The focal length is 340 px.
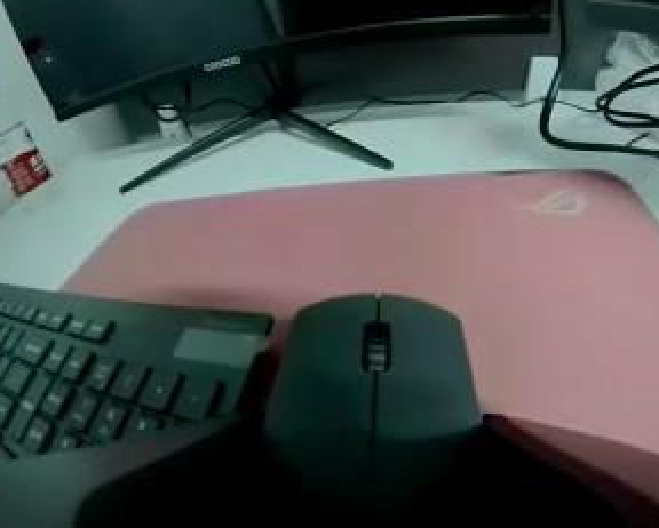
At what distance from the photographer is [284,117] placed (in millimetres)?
398

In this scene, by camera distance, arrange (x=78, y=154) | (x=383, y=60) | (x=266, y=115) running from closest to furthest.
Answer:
(x=383, y=60) → (x=266, y=115) → (x=78, y=154)

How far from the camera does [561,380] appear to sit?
0.113m

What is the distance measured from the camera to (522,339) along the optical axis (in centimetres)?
13.1

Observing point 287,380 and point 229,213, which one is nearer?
point 287,380

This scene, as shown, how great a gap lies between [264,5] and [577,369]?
348mm

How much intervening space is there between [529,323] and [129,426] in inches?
6.84

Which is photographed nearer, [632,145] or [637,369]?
[637,369]

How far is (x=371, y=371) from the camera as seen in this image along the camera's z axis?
98 mm

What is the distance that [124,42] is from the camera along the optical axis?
0.317 metres

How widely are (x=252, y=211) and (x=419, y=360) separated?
0.655ft

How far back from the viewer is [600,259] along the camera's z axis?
14.8 centimetres

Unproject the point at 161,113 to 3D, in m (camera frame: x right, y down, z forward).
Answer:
(-0.255, -0.222, 0.474)

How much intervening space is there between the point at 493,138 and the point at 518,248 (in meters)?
0.172

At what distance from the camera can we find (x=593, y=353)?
116mm

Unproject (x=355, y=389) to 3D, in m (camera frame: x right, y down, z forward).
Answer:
(0.007, 0.036, 0.096)

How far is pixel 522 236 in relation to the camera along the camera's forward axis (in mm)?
175

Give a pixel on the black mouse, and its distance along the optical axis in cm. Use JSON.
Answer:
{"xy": [371, 392], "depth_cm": 9.5}
